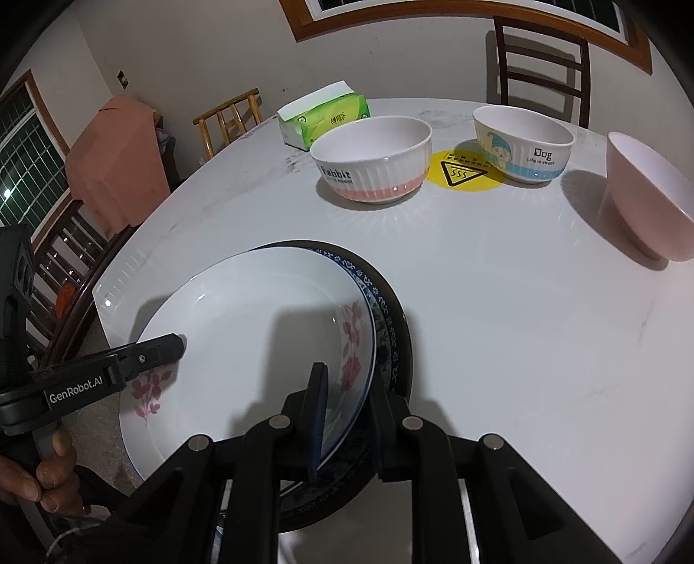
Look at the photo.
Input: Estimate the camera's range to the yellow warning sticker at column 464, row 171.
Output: Maybe 24.5 centimeters.
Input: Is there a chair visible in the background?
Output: Yes, there is a chair visible in the background.
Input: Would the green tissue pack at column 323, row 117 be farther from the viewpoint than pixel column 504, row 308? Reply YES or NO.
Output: YES.
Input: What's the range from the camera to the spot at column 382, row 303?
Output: It's about 14.5 centimeters away.
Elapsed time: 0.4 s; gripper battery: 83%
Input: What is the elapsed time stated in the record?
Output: 0.4 s
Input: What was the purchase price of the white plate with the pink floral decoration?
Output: The purchase price of the plate cannot be determined from the photo.
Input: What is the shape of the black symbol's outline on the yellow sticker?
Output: The outline of the black symbol is triangular.
